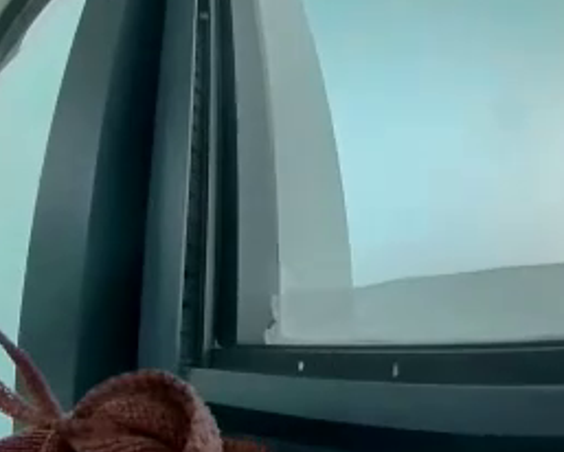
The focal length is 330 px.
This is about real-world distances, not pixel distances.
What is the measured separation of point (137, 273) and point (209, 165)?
0.244ft

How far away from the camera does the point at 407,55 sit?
241mm

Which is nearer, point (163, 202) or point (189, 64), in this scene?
point (163, 202)

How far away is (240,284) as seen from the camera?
0.177 metres

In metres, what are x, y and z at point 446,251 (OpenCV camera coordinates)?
(0.093, 0.011, 0.190)

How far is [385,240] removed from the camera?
0.207 metres

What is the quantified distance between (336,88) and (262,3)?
14.8 cm

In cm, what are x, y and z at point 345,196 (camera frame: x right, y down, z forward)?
(4.1, -1.9, 22.6)

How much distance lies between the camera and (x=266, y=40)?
0.302 meters

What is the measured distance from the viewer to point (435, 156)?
21.1cm

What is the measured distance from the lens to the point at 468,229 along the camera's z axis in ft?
0.622

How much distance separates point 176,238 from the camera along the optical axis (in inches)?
6.24

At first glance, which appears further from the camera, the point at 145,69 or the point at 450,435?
the point at 145,69

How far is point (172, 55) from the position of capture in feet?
0.703

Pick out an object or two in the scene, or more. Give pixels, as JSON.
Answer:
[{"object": "cloth", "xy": [123, 450]}]

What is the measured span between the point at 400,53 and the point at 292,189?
0.128m

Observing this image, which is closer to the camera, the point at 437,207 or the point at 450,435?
the point at 450,435

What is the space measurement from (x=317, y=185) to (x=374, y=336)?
0.345 ft
